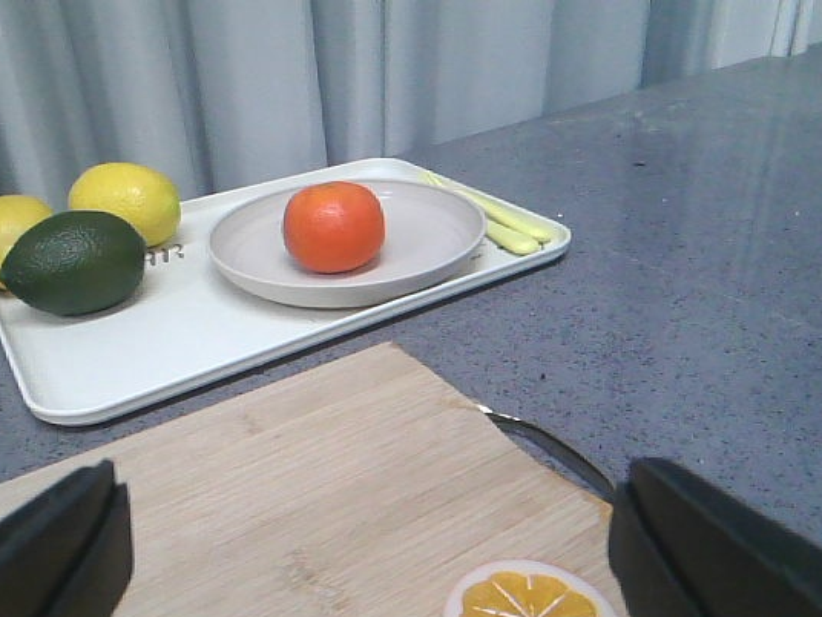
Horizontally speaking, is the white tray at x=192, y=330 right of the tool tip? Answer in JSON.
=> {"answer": false}
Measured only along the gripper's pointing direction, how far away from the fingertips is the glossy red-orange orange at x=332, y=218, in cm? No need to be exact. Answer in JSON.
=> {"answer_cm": 38}
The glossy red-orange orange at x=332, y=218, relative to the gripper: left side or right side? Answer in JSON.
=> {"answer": "left"}
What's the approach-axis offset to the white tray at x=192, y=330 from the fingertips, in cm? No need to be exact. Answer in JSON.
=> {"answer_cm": 34}
